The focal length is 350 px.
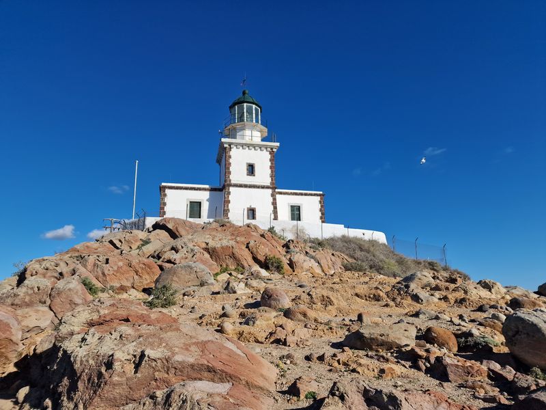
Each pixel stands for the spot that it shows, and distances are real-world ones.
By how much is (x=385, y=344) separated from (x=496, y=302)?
744cm

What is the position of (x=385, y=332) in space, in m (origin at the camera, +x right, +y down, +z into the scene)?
(2.19, 2.49, 6.78)

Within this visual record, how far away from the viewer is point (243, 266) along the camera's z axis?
18406 mm

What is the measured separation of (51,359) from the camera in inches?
205

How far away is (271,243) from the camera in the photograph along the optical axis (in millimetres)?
21469

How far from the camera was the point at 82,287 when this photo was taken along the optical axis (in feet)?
30.1

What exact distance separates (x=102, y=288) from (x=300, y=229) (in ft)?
60.6

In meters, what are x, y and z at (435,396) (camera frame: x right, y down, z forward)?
(1.81, 2.13, 3.87)

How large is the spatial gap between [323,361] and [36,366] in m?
4.74

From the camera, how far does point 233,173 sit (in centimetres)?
3000

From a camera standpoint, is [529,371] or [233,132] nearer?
[529,371]

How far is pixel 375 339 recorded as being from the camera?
6.67 m

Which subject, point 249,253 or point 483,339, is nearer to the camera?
point 483,339

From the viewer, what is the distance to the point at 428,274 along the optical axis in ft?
49.8

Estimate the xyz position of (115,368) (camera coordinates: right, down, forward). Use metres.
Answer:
(-1.88, 1.95, 4.14)

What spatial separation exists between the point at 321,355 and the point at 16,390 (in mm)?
4992

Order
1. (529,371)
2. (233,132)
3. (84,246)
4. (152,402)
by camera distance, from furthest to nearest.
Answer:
(233,132) > (84,246) > (529,371) > (152,402)

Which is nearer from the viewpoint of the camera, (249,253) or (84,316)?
(84,316)

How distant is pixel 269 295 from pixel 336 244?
18.1m

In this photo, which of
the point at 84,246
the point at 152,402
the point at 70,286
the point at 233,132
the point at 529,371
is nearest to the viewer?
the point at 152,402

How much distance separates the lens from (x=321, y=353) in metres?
6.45

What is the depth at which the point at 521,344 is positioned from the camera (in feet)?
19.0

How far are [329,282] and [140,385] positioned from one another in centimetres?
1231
